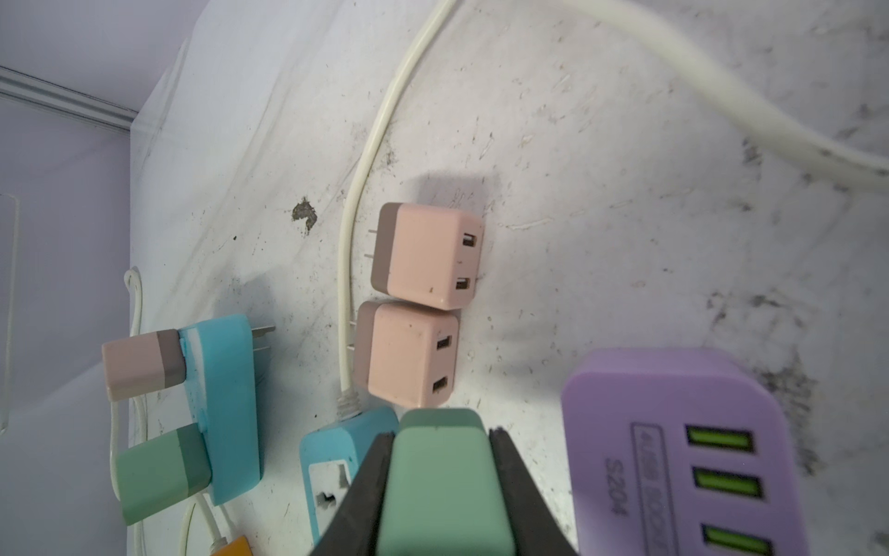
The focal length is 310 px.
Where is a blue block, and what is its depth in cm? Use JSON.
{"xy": [217, 342], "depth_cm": 21.2}
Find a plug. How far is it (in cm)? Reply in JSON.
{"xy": [427, 249], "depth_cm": 13.3}
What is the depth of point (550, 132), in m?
0.13
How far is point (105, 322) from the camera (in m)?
0.53
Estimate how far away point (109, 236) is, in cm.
54.4
